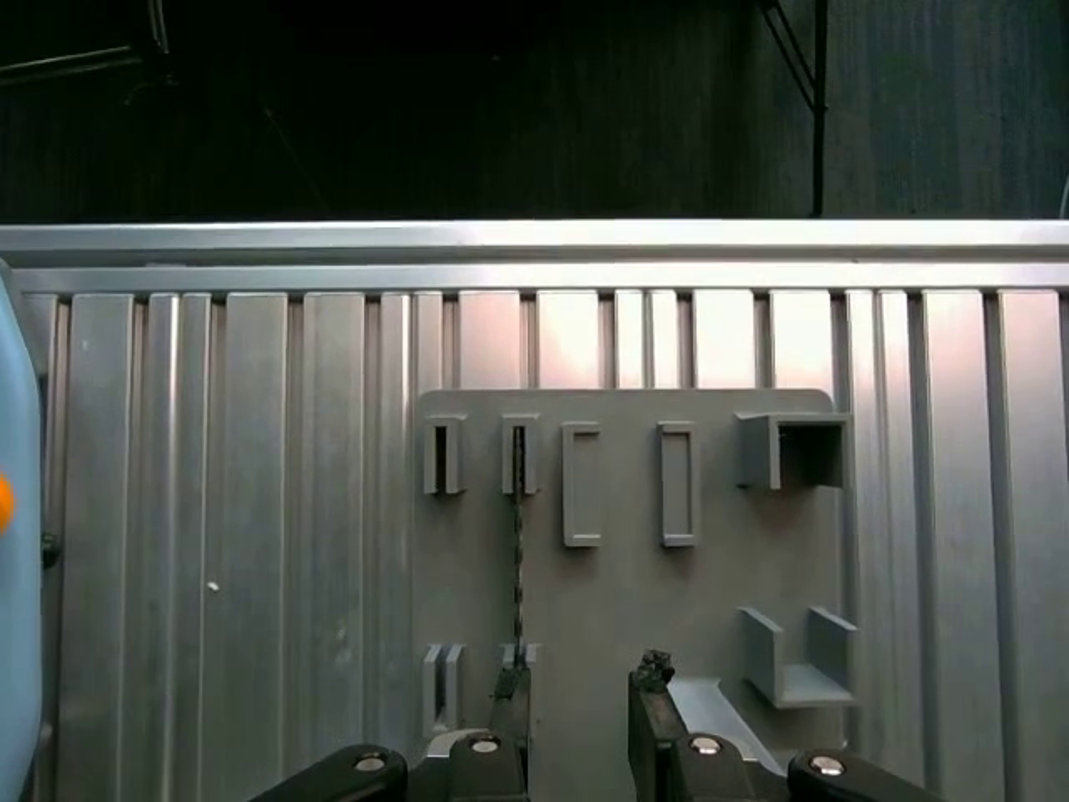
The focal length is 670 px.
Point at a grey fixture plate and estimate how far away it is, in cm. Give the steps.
Position in the image: (762, 550)
Edges: (413, 596), (841, 593)
Apparent size = √((841 − 413)² + (596 − 593)²) = 428 px
Real size ≈ 21.0 cm
Distance = focal length × real size ÷ apparent size = 670 × 21.0 ÷ 428 = 32.9 cm
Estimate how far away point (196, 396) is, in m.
0.334
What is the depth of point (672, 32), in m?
1.197
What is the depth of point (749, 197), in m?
1.161
